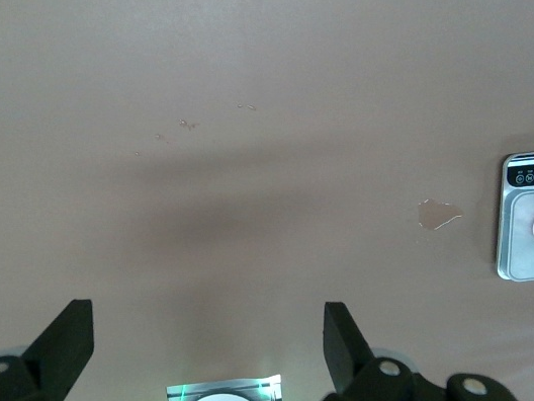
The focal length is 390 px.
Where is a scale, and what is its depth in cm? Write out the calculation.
Position in the image: (523, 254)
Edge pixels: (525, 153), (525, 281)
Size in the image = 281 - 153 = 128 px
Real size: about 19.8 cm
Distance = focal length * real size / size in the image = 390 * 19.8 / 128 = 60.3 cm
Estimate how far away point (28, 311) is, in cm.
61.5
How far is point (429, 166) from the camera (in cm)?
57.8
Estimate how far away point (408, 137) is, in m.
0.567
